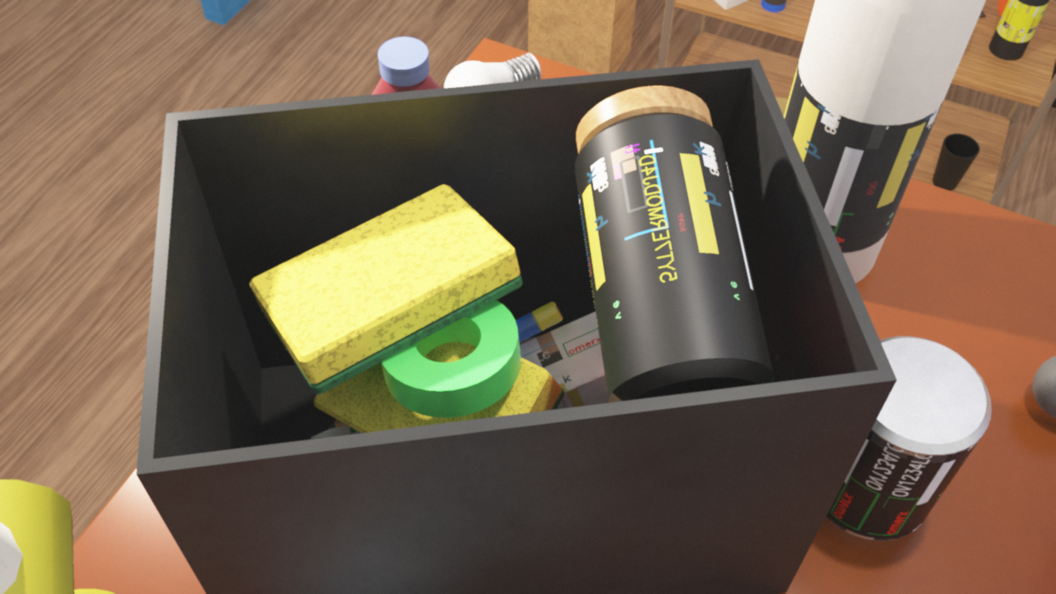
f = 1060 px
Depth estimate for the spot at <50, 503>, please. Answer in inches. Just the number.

18.5

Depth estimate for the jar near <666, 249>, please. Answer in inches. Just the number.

17.9

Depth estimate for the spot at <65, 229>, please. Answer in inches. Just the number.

78.4

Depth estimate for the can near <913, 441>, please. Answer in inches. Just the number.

21.2

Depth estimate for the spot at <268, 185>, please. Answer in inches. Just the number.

22.1

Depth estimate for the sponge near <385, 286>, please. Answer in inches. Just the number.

19.7

